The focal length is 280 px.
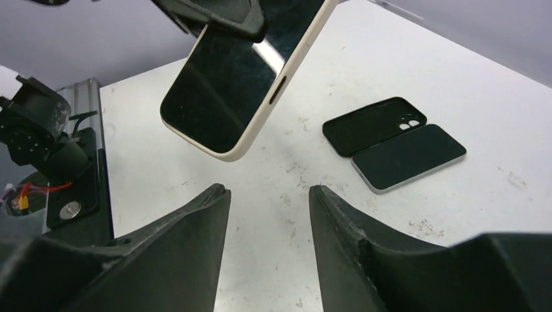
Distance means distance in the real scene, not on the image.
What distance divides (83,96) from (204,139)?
22.68 inches

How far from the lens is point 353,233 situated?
8.2 centimetres

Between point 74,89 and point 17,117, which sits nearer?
point 17,117

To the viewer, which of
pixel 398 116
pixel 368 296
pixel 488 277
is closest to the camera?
pixel 488 277

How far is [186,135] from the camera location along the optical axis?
17.8 centimetres

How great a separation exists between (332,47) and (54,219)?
0.589 metres

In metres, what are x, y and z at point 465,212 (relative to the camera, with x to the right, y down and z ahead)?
(0.230, 0.069, 0.336)

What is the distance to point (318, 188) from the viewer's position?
5.42 inches

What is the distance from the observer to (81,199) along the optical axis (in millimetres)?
411

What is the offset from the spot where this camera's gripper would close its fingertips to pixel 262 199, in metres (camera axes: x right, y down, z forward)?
(-0.012, 0.042, 0.233)

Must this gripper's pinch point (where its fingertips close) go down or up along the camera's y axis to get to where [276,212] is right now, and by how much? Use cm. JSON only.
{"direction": "down", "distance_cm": 5.6}

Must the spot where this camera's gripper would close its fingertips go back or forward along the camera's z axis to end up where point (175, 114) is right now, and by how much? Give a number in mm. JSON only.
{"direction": "forward", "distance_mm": 35}

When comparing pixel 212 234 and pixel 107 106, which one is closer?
pixel 212 234

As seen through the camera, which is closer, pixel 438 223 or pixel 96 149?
pixel 438 223

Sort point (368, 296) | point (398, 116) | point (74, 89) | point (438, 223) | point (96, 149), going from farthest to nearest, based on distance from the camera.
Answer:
point (74, 89) → point (96, 149) → point (398, 116) → point (438, 223) → point (368, 296)

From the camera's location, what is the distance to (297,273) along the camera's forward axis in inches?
12.35

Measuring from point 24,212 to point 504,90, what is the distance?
77.8 centimetres

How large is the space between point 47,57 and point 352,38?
0.660 meters

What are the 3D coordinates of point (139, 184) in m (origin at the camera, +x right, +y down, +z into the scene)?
(-0.204, 0.045, 0.427)

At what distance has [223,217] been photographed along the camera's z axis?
13.3cm

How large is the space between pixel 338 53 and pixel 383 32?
13.1 centimetres

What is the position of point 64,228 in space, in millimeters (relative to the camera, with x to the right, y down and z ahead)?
(-291, 102, 388)

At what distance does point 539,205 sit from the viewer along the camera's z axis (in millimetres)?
332

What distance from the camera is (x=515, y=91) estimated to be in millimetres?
460

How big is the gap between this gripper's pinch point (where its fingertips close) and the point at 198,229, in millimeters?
62

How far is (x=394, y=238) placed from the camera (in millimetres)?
77

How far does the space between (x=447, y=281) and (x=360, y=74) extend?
55.0 cm
